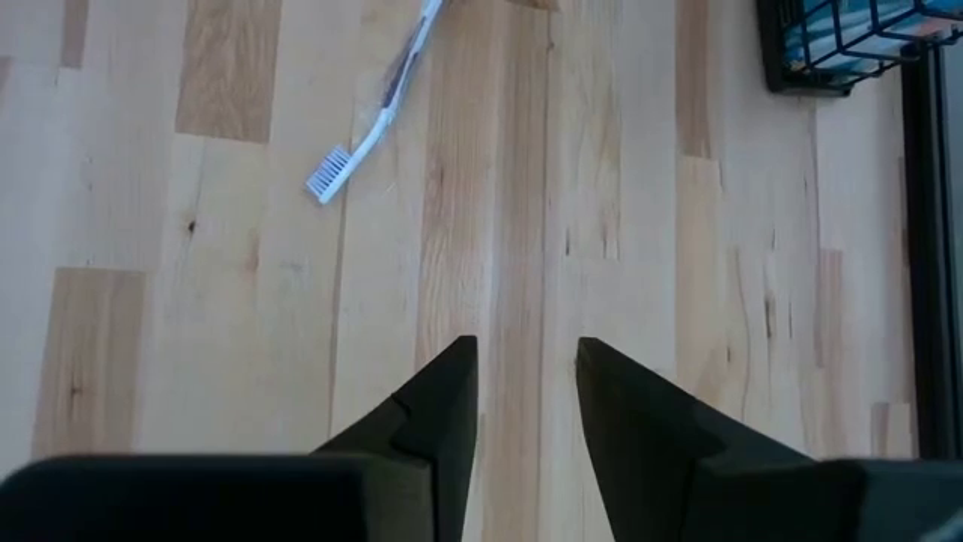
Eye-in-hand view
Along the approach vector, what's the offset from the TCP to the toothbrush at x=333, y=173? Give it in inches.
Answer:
about 6.8 in
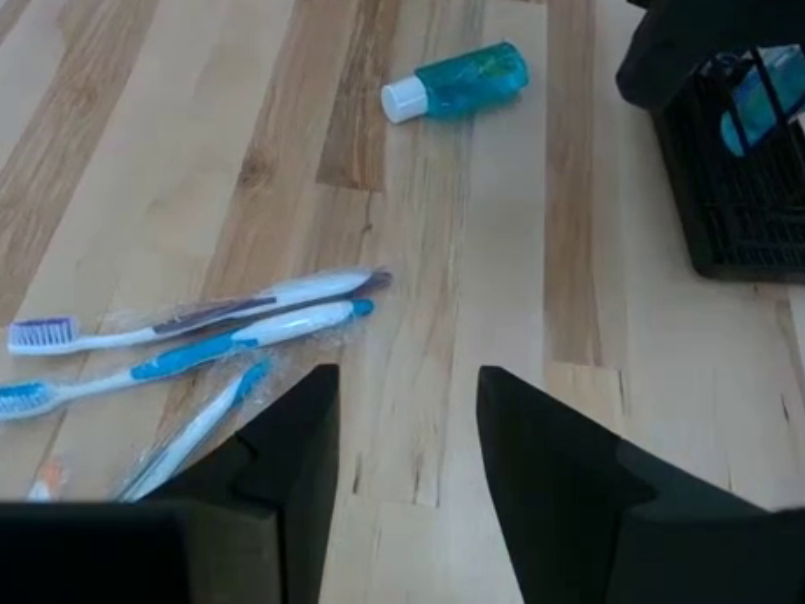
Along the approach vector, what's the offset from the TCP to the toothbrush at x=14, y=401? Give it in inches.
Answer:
about 4.7 in
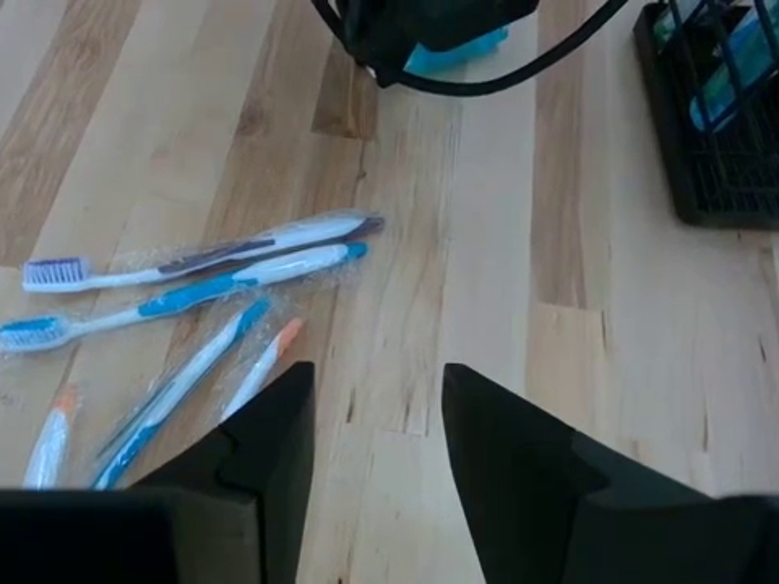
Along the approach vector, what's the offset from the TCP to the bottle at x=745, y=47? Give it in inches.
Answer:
about 7.7 in
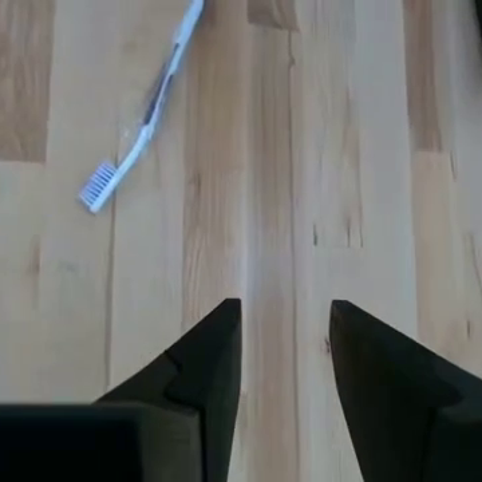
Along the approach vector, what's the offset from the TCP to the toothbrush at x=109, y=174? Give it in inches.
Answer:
about 6.8 in
